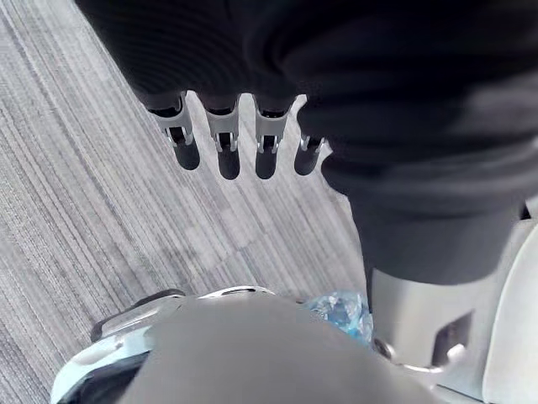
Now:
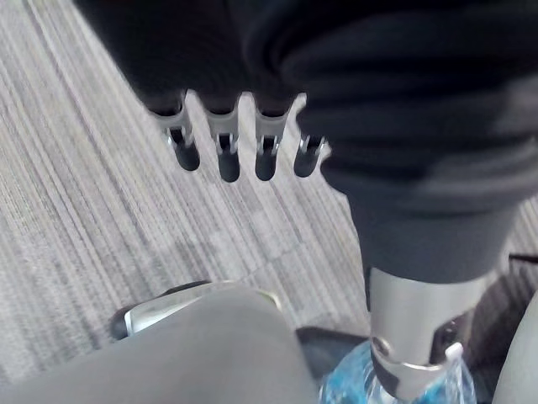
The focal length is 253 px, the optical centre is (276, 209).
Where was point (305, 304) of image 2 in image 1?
[269, 284]
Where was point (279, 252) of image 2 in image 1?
[246, 242]
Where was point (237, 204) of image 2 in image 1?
[208, 203]
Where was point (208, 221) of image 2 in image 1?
[184, 219]
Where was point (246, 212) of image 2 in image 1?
[216, 210]
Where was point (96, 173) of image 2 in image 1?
[83, 182]
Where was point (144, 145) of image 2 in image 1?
[124, 155]
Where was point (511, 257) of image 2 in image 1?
hidden
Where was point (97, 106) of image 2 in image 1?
[80, 122]
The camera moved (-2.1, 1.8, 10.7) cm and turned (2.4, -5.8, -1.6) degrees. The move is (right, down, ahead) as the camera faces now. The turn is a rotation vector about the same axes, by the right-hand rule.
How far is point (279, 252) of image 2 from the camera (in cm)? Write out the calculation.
Match in image 1: (246, 242)
Lens distortion: small
Corrected for the turn = (246, 242) rotated by (-2.4, 5.8, 1.6) degrees = (271, 252)
Shift in x = 271 − 279 = -8 px, too small to triangulate
Depth by eye ≈ 52.1 cm
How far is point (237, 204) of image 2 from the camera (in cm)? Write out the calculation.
Match in image 1: (208, 203)
Lens distortion: small
Corrected for the turn = (208, 203) rotated by (-2.4, 5.8, 1.6) degrees = (235, 212)
Shift in y = 212 − 204 = 8 px, too small to triangulate
Depth by eye ≈ 51.0 cm
